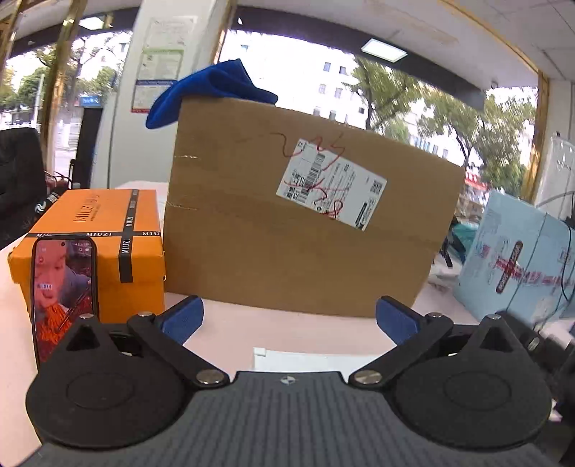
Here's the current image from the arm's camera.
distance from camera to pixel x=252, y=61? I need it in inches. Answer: 124.4
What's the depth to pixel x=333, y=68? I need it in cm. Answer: 330.3
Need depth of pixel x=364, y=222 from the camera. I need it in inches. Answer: 14.0
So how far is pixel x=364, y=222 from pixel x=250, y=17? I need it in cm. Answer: 377.5
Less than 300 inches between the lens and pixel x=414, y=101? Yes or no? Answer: Yes.
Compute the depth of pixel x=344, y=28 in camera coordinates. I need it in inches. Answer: 113.0
